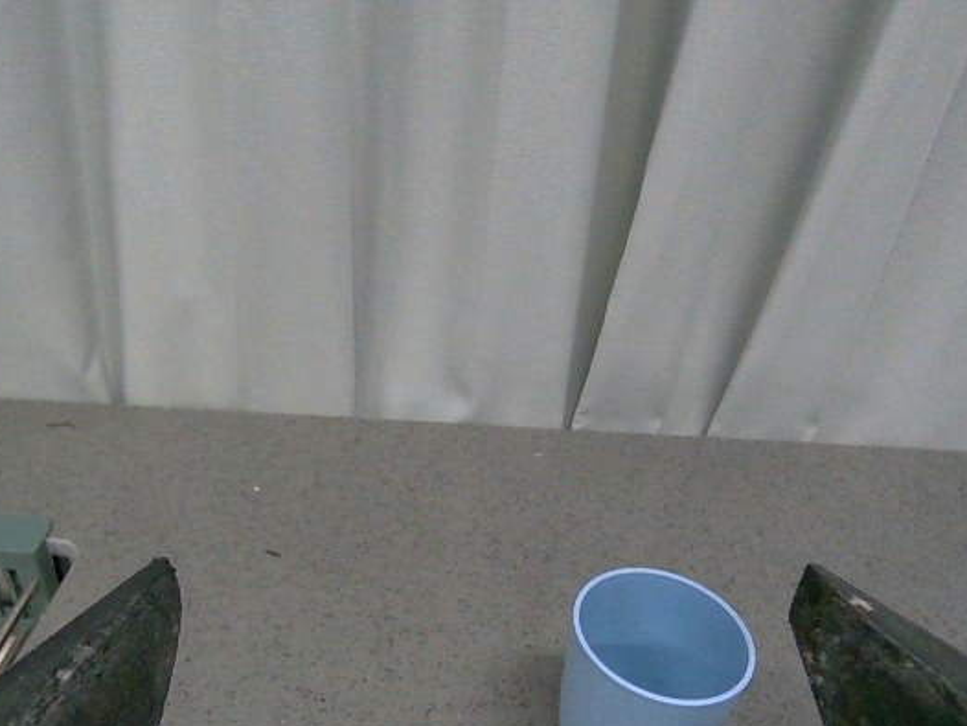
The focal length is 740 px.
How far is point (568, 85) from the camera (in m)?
0.506
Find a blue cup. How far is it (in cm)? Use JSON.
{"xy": [660, 660], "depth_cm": 37.2}
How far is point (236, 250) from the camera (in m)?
0.584
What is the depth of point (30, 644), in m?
0.439
